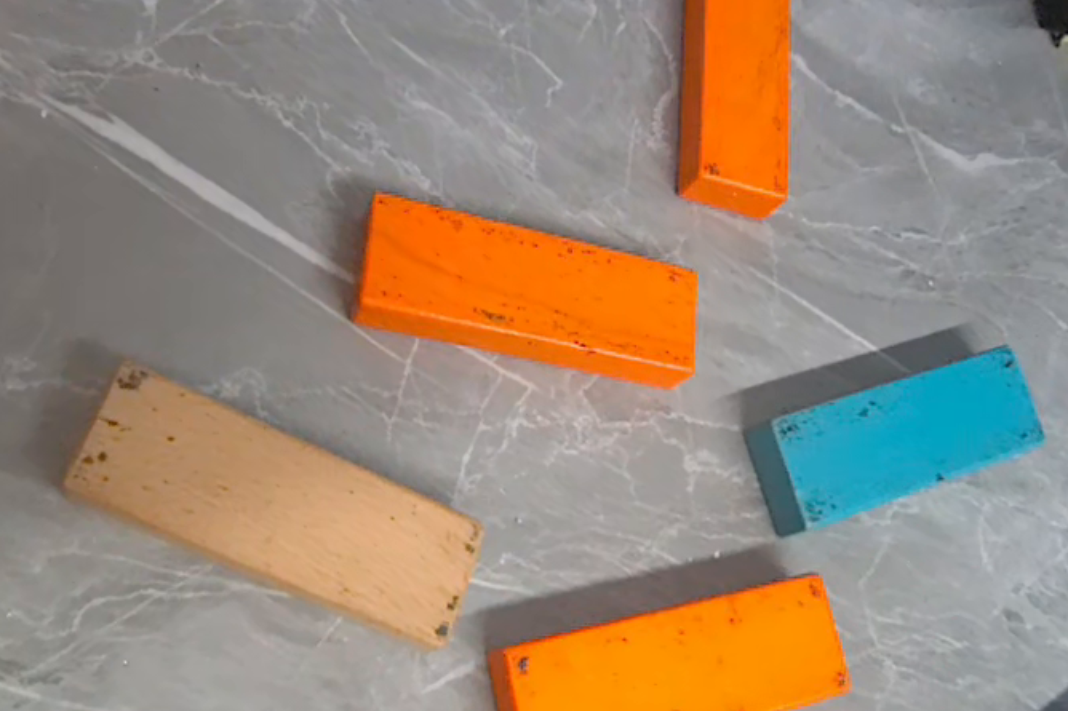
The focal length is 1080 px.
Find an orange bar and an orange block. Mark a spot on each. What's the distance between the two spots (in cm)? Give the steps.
Orange bar: pixel (736, 85), depth ≈ 31.2 cm
Orange block: pixel (491, 285), depth ≈ 26.9 cm
Difference across the image ≈ 9.1 cm
Depth difference = 31.2 - 26.9 = 4.3 cm
Distance = √(difference across the image² + depth difference²) = √(9.1² + 4.3²) = 10.1 cm
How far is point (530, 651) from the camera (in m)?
0.25
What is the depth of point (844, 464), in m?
0.29
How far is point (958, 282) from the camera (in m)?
0.34
